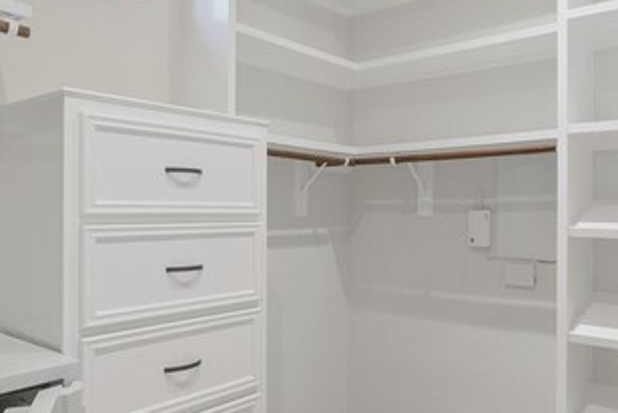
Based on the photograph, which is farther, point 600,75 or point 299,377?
point 299,377

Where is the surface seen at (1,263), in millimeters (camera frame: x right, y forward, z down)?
(-846, 1608, 159)

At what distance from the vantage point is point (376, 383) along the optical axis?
2738 millimetres

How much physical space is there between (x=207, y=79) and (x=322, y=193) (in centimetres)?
88

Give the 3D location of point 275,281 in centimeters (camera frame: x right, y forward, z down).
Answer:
(-14, 251, 34)

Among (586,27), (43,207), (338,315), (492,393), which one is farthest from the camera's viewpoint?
(338,315)

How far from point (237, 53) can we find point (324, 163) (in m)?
0.59

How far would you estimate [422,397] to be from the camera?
256 centimetres

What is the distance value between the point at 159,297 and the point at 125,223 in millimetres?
218

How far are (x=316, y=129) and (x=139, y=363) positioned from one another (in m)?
1.53

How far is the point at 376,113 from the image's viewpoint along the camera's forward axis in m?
2.77

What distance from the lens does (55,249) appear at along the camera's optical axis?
135 cm

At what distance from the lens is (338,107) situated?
281 centimetres

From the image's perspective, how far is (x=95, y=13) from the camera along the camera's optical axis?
193cm

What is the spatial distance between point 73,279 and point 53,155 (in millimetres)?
300

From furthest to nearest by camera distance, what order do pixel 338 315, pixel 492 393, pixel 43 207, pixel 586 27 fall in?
pixel 338 315 > pixel 492 393 > pixel 586 27 > pixel 43 207

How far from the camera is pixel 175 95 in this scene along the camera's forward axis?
215cm

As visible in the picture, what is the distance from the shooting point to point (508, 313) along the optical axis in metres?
2.31

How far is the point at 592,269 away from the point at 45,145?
1865 mm

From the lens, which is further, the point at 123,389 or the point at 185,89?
the point at 185,89

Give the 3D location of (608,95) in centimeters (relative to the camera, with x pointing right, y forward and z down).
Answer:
(113, 203, -42)

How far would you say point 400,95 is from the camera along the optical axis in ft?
8.77

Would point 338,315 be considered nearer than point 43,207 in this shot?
No
